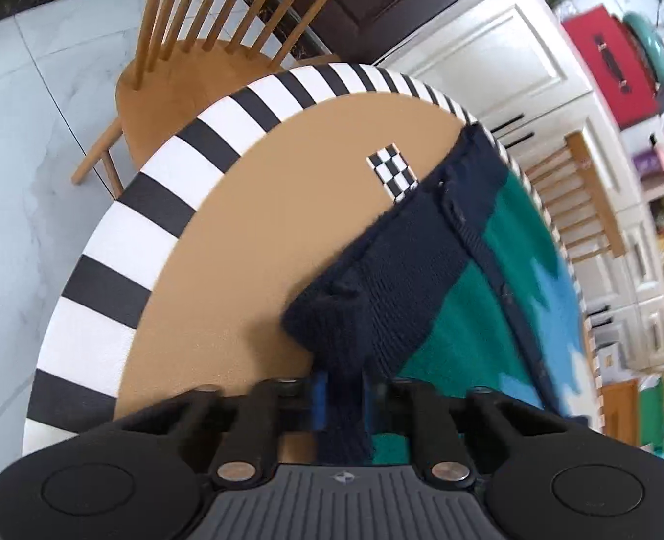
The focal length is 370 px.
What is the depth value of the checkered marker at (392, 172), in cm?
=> 27.5 cm
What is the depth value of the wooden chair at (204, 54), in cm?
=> 55.5 cm
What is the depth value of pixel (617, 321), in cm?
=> 118.5 cm
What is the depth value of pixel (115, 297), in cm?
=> 12.5 cm
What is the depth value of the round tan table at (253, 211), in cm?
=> 18.0 cm
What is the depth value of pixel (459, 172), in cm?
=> 35.5 cm
